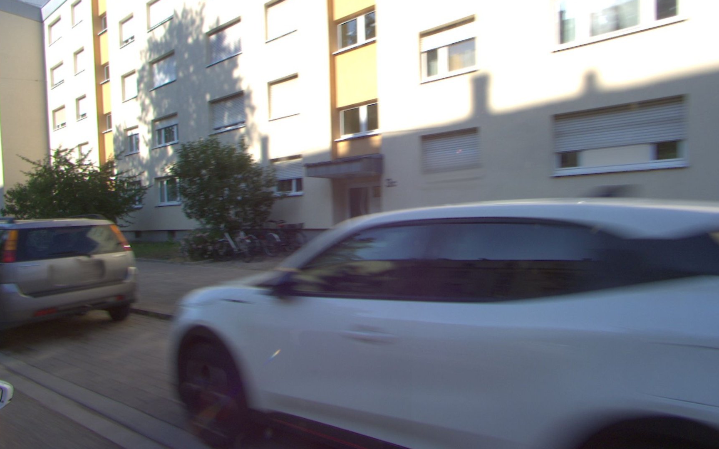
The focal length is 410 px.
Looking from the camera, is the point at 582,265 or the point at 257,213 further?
the point at 257,213

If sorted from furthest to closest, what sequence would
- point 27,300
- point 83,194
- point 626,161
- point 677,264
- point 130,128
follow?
point 130,128
point 83,194
point 626,161
point 27,300
point 677,264

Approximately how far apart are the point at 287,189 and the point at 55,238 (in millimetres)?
8317

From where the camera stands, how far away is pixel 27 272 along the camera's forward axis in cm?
509

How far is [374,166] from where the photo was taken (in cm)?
1192

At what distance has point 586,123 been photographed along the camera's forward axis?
904 centimetres

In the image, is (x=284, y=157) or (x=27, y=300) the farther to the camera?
(x=284, y=157)

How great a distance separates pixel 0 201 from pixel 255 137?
1009 inches

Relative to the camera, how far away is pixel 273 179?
13902 millimetres

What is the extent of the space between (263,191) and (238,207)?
1.05 m

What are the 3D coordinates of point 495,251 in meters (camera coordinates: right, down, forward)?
(0.60, 0.11, 1.77)

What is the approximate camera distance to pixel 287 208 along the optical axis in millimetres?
14948

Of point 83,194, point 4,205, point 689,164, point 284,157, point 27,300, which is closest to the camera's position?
point 27,300

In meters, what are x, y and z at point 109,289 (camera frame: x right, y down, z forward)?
(-3.41, 0.86, 5.70)

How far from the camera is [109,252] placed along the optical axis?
583 centimetres

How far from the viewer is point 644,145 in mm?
8353

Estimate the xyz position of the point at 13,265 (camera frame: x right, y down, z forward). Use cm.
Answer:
(-409, 47, 500)

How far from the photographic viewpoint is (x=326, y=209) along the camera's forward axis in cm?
1375

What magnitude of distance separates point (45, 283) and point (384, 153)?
28.9 feet

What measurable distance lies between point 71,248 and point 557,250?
6.37 metres

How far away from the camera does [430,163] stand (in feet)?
37.8

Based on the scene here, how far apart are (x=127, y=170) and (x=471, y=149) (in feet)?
54.8

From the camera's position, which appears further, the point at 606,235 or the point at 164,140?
the point at 164,140
